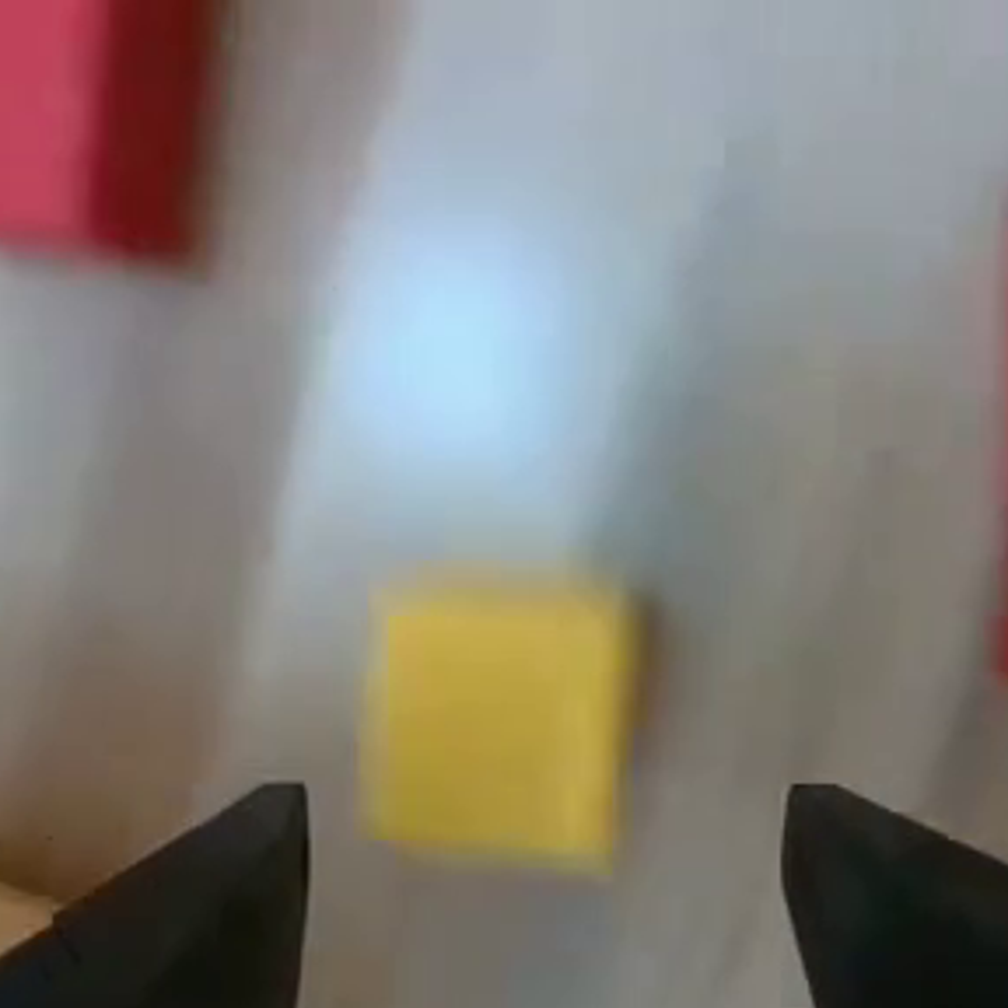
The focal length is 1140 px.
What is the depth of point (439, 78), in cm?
14.3
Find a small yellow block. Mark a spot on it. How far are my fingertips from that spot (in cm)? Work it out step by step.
Where the fingertips would meet: at (559, 839), depth ≈ 11.0 cm
Small yellow block: at (502, 719), depth ≈ 12.8 cm
Ahead = object depth - fingertip depth = 12.8 - 11.0 = 1.8 cm
Right of the fingertips ≈ -0.5 cm
Down from the fingertips ≈ -1.0 cm
Straight-line distance = √(ahead² + right² + down²) = √(1.8² + (-0.5)² + (-1.0)²) = 2.1 cm
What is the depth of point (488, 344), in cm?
14.9
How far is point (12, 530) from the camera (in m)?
0.163
